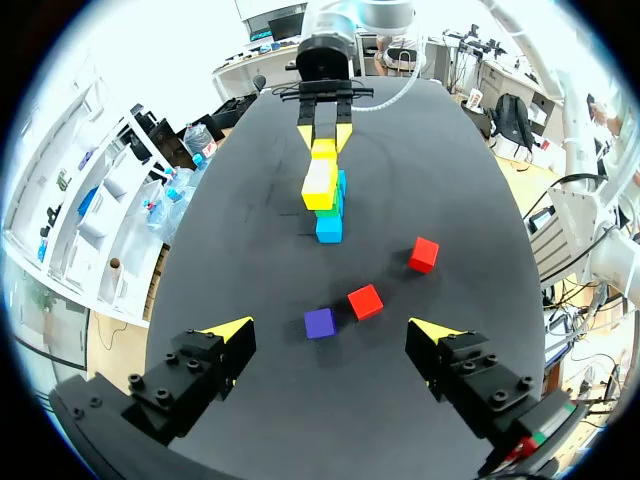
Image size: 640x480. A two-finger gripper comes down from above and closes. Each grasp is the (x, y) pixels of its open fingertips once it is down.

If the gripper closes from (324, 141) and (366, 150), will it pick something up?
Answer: No

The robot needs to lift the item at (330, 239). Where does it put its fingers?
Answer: [[297, 181], [357, 193]]

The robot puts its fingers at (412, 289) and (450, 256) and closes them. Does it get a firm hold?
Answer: No

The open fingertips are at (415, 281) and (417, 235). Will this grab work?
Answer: Yes

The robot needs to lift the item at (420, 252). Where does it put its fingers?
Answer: [[403, 251], [438, 265]]

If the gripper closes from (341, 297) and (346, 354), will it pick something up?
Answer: No

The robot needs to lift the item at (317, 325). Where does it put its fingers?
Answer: [[302, 328], [344, 322]]

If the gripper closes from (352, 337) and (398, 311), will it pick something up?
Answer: No

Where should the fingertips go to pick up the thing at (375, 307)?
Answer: [[345, 314], [384, 295]]

